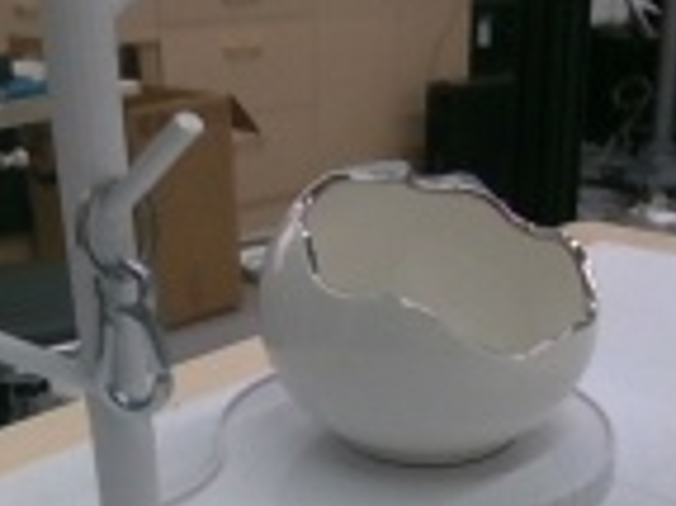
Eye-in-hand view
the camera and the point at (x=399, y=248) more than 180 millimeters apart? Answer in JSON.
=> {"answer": true}
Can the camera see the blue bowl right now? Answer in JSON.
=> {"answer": false}
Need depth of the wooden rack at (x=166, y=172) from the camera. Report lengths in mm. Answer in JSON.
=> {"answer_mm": null}
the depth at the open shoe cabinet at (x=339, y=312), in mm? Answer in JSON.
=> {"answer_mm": null}
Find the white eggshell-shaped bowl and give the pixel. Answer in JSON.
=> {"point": [437, 342]}
